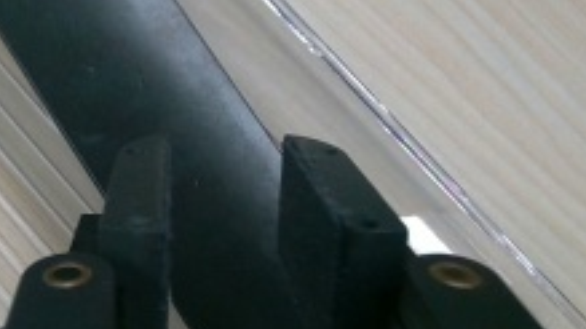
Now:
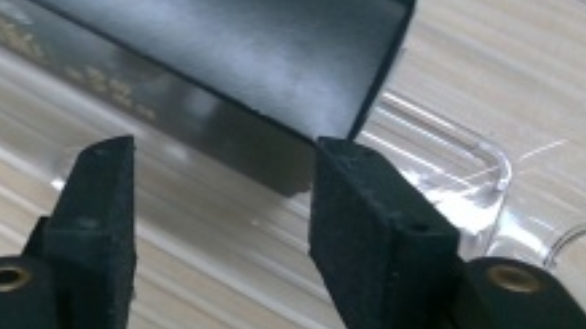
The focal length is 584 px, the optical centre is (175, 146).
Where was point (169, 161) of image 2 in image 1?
hidden
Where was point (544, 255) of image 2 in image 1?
out of view
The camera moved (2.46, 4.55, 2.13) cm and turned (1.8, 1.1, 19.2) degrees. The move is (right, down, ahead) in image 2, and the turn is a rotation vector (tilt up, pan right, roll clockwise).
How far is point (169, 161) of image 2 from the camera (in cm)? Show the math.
Match in image 1: hidden, so can't triangulate
Depth by eye ≈ 19.1 cm
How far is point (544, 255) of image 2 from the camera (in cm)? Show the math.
Match in image 1: out of view, so can't triangulate
Depth by eye ≈ 18.7 cm
